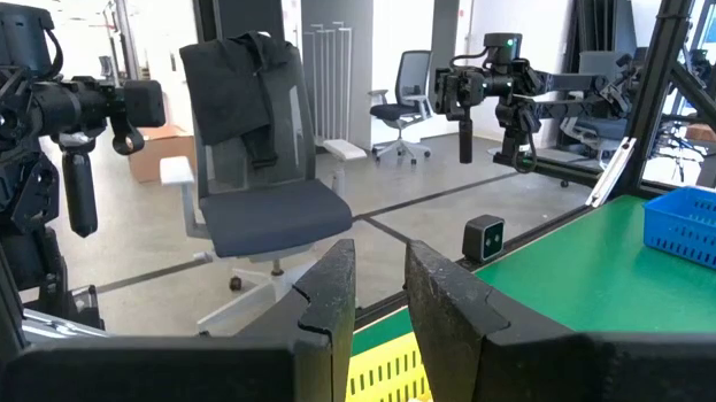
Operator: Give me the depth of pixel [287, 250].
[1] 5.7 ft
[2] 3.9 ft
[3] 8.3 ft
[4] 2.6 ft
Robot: [2] 3.9 ft
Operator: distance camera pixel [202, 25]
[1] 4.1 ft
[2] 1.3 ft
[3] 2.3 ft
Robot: [1] 4.1 ft
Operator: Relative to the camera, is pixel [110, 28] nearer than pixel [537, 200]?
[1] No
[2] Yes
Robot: [1] No
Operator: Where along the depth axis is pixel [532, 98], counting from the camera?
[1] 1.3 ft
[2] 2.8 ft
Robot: [2] 2.8 ft
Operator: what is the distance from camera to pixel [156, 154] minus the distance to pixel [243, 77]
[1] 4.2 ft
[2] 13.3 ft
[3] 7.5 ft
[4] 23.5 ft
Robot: [3] 7.5 ft
